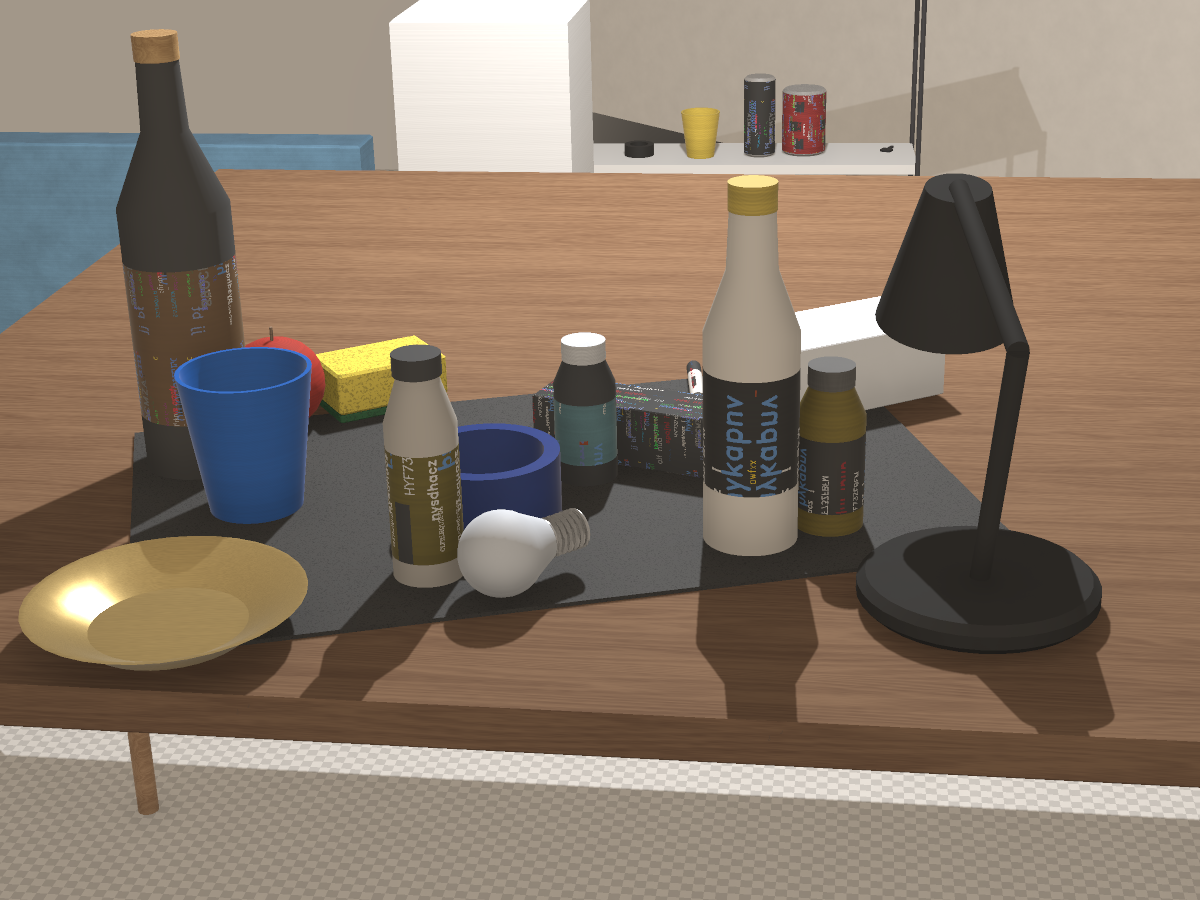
Is it the point at (37, 812) or the point at (882, 433) that's closer to the camera?
The point at (882, 433)
camera to the cup at (249, 429) distance pls
1.2m
Given 2m, is the bottle at (173, 254) nearer the camera than that?
Yep
Where along the depth axis is the point at (929, 271), counting from the camera?
1.1m
What is the distance between the point at (929, 271) and the bottle at (173, 254), measured point to point?
0.5m
Taking the point at (1021, 616) as the closer one, how much farther is the point at (302, 224)?
0.9m
Please report the distance between the lens and the point at (280, 875).
2.4m
